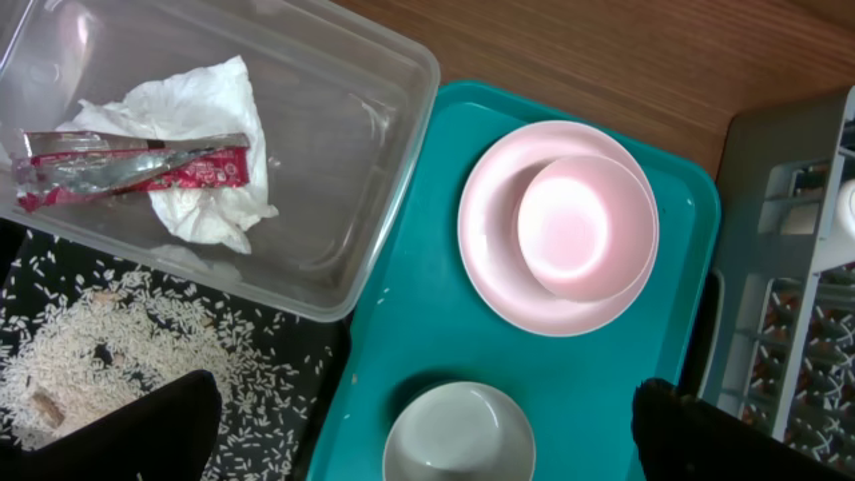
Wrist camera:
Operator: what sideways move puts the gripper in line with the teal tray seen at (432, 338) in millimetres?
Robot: right by 3
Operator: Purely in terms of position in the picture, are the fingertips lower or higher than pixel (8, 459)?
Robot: higher
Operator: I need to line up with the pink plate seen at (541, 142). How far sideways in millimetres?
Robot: right by 98
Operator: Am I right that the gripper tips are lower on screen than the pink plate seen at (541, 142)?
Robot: yes
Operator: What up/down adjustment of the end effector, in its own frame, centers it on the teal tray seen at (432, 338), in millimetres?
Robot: down by 169
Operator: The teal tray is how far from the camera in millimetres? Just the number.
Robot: 377
